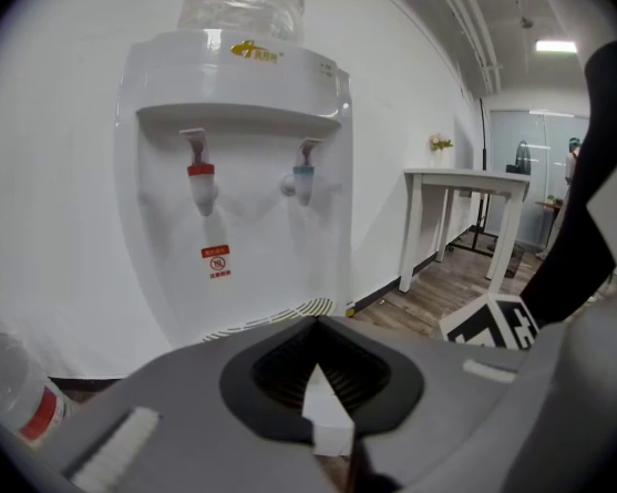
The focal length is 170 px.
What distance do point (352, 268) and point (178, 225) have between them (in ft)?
2.288

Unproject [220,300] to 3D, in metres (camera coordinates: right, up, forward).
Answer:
(-0.123, -0.078, 0.216)

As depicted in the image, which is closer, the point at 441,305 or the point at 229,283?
the point at 229,283

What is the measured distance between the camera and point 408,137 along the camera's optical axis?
2.398ft

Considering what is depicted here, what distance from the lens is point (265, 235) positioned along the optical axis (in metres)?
0.226

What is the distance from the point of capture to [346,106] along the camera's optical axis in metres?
0.191

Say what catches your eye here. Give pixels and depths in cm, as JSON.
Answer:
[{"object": "red tap", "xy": [202, 183], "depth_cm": 13.0}, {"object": "blue tap", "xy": [300, 176], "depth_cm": 17.8}, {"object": "white dispenser", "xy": [235, 176], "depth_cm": 18.4}]

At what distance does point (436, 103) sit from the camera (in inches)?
33.37

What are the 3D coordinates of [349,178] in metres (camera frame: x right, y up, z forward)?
(0.062, 0.102, 0.236)

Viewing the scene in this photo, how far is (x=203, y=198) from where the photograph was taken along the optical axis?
0.447 feet

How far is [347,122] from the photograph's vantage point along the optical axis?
0.659 ft

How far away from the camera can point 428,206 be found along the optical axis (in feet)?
3.423

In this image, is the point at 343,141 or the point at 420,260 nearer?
the point at 343,141

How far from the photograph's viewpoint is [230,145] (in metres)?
0.169

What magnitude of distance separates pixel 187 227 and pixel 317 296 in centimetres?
23.2

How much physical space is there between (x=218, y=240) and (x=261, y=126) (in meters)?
0.154

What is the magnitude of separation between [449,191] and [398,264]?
0.903 metres

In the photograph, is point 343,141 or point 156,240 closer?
point 156,240
